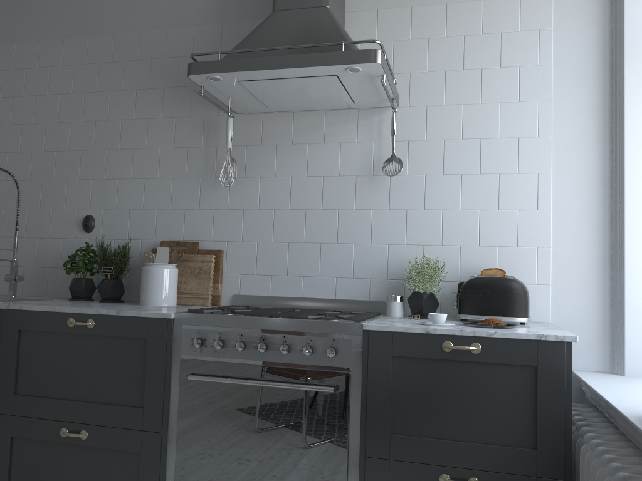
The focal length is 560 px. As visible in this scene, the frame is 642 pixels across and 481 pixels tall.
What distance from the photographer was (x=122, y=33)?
3126 mm

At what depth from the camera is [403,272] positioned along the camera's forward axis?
263 cm

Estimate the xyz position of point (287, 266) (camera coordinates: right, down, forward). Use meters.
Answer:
(-0.17, 0.13, 2.78)

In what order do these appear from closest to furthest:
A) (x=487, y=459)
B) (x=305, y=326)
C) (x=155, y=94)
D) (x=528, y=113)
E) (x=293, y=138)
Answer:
1. (x=487, y=459)
2. (x=305, y=326)
3. (x=528, y=113)
4. (x=293, y=138)
5. (x=155, y=94)

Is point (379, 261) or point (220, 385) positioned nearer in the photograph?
point (220, 385)

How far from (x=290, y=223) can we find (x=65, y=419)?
4.35 ft

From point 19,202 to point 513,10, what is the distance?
9.02 feet

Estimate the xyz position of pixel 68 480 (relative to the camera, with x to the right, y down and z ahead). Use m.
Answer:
(-1.05, 1.00, 2.32)

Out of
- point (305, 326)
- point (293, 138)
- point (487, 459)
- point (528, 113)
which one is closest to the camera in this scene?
point (487, 459)

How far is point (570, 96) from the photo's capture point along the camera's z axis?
2498mm

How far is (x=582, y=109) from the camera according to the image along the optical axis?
2482 mm

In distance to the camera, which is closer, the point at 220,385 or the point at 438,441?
the point at 438,441

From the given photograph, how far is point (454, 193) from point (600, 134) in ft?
2.21

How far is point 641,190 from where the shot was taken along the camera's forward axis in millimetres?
2317

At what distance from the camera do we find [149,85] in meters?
3.06

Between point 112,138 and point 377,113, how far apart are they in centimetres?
148

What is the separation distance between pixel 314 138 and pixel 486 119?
832 mm

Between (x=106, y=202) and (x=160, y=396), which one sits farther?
(x=106, y=202)

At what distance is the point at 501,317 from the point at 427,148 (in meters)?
0.87

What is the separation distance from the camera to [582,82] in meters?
2.49

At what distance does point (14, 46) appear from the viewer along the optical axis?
3315 mm

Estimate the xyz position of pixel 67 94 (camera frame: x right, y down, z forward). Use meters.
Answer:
(-1.46, -0.84, 3.19)

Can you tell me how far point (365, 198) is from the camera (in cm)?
270
